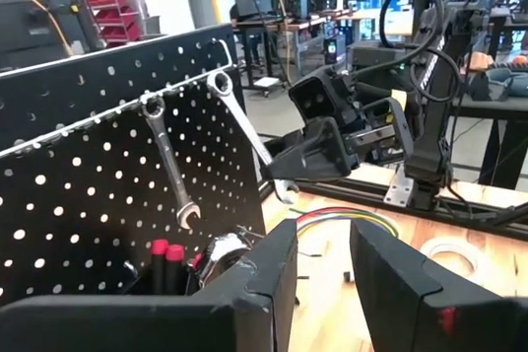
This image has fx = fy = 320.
Operator: What distance lies between the wrench at (151, 100) and the tips of the gripper (meters)? Tell me briefly.
Robot: The wrench at (151, 100) is located 0.193 m from the end effector's fingertips.
